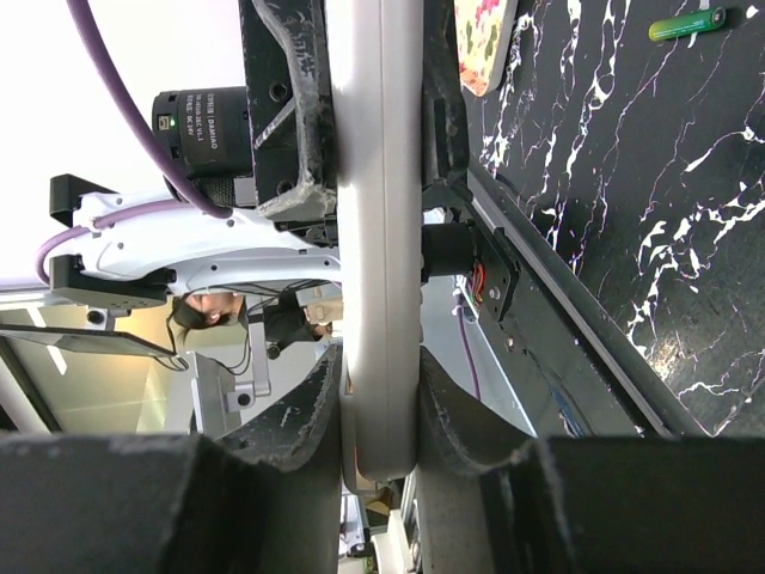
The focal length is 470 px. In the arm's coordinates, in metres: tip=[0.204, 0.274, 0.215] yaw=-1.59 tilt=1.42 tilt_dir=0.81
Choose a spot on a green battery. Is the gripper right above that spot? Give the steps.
Green battery: at (705, 20)
Spot straight below the gripper: right of the image
Offset right in the image ≈ -0.076 m
Offset up in the image ≈ 0.145 m
Image right, in the arm's axes = (cos(yaw), sin(yaw)) = (cos(-1.59), sin(-1.59)) = (-0.019, -1.000)
Image up, in the arm's axes = (-sin(yaw), cos(yaw)) = (1.000, -0.019)
Move = offset right * image right + offset up * image up = -0.076 * (-0.019, -1.000) + 0.145 * (1.000, -0.019) = (0.146, 0.073) m
New position = tip + move = (0.204, 0.274) + (0.146, 0.073) = (0.350, 0.347) m
Distance to move = sqrt(0.146^2 + 0.073^2) = 0.163 m
Lined up (within 0.02 m)? 0.163 >= 0.02, so no
